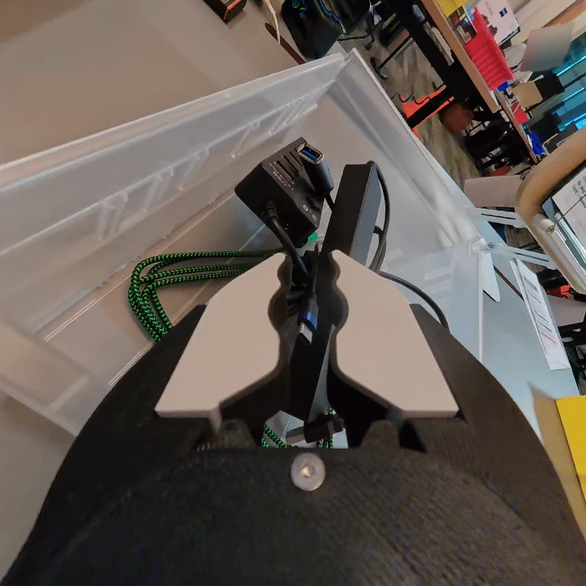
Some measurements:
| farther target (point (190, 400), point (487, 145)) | point (487, 145) |
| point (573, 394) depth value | 69.3 cm |
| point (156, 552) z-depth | 4.6 cm |
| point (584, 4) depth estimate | 395.7 cm |
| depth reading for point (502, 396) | 6.5 cm |
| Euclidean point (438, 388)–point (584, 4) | 761.4 cm |
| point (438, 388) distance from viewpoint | 6.7 cm |
